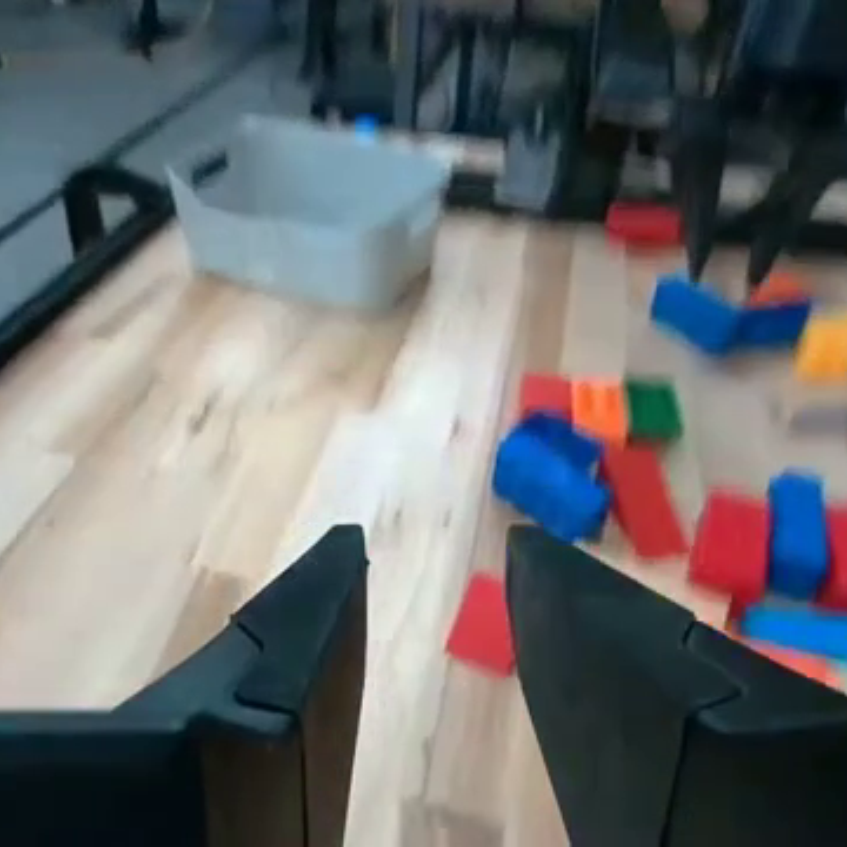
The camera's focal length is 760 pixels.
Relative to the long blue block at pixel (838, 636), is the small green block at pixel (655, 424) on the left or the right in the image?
Left.
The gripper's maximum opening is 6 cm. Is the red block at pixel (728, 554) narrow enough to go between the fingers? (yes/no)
Yes.
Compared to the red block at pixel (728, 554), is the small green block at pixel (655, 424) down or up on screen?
Up.
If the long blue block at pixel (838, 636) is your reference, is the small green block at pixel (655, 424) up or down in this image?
Up.
